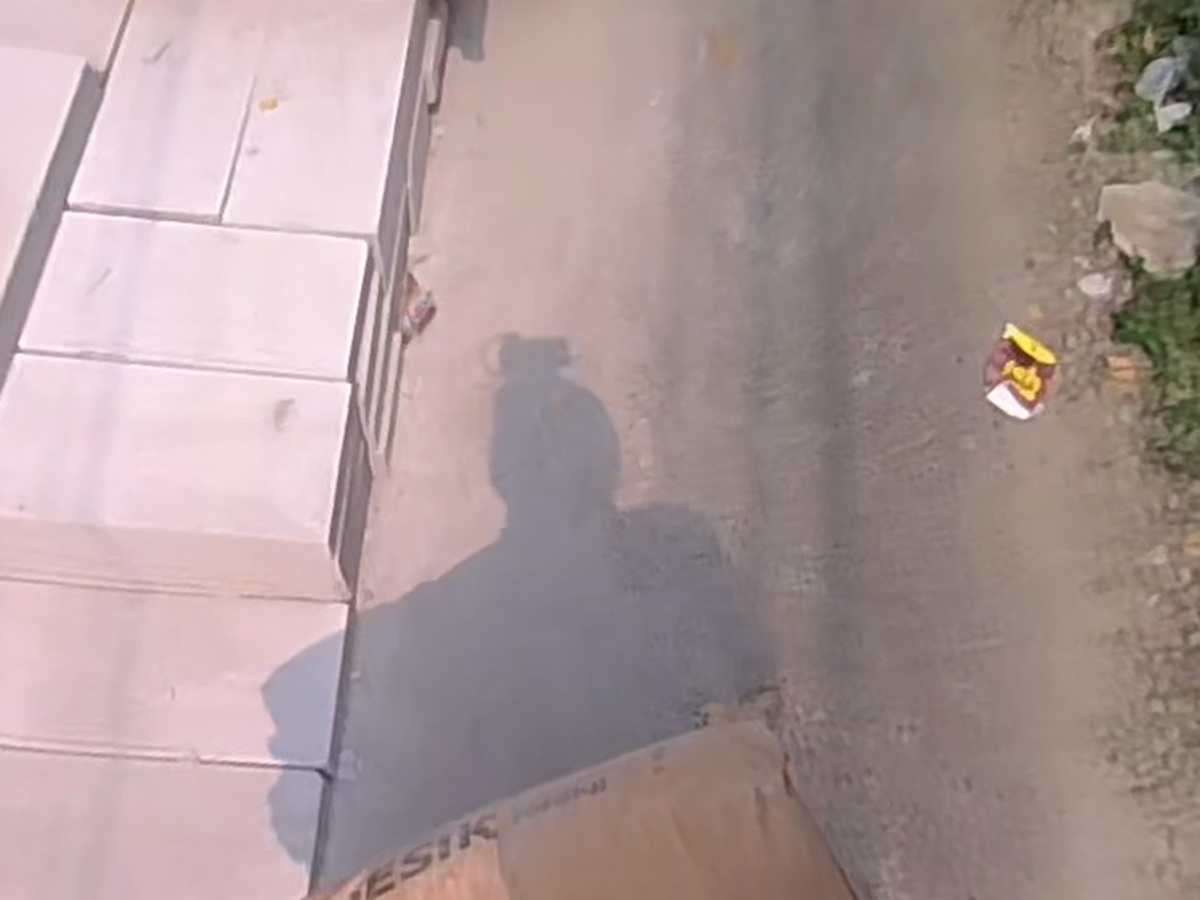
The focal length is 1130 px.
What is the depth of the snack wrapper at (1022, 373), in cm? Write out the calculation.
Opposite edges: (1033, 336), (1006, 416)
Physical span ≈ 12.8 cm
Apparent span = √((1033 - 1006)² + (416 - 336)²) = 84 px
Distance from the camera = focal length × physical span / apparent span = 1130 × 12.8 / 84 = 172.2 cm
